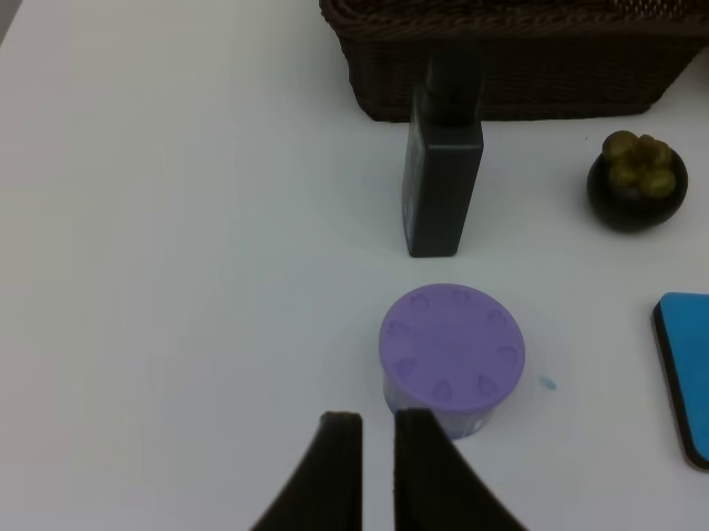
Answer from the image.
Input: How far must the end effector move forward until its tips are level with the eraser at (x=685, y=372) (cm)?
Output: about 23.2 cm
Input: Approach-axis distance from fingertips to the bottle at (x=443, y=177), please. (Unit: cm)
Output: about 27.1 cm
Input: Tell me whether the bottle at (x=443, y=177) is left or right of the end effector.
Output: right
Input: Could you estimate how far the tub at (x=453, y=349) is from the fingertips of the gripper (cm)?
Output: about 23.0 cm
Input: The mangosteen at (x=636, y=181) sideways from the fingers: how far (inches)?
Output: right by 6.8 in
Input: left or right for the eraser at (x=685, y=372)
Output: right
